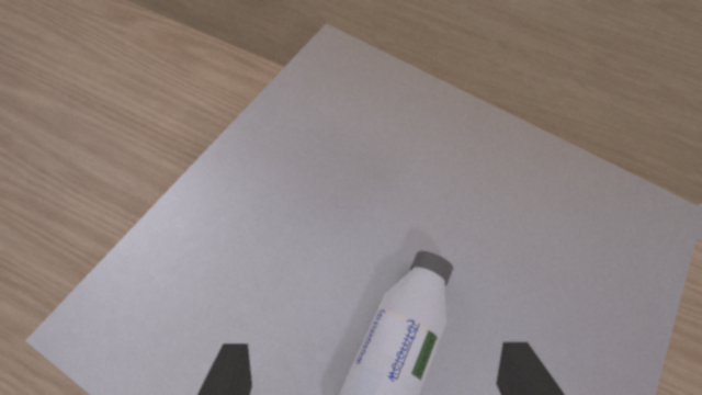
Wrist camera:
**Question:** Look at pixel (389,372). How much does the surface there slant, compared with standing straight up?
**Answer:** around 87 degrees

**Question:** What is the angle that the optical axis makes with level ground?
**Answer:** around 64 degrees

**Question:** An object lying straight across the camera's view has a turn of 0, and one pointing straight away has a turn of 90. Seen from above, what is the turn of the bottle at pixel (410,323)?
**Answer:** around 64 degrees

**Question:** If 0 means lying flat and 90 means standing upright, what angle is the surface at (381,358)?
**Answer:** around 24 degrees

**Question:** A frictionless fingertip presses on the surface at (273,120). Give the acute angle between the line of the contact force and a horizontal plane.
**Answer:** around 90 degrees

